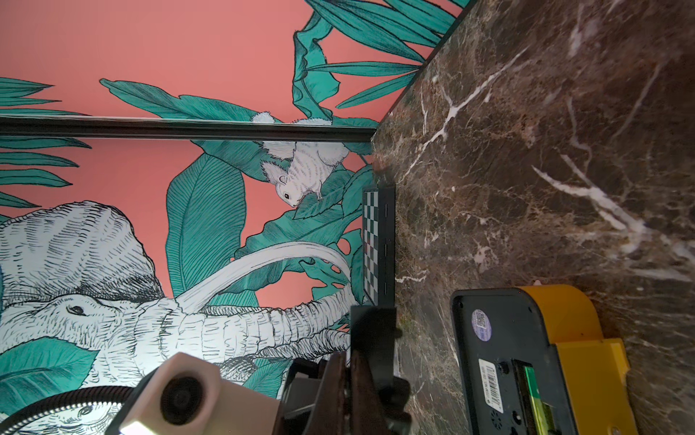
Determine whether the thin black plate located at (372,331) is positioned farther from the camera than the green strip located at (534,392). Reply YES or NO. NO.
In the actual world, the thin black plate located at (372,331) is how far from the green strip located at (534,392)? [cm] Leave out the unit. 15.2
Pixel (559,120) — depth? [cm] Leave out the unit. 17.3
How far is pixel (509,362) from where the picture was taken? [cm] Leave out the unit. 17.7
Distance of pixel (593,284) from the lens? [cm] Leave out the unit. 15.5
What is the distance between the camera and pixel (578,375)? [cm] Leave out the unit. 13.6
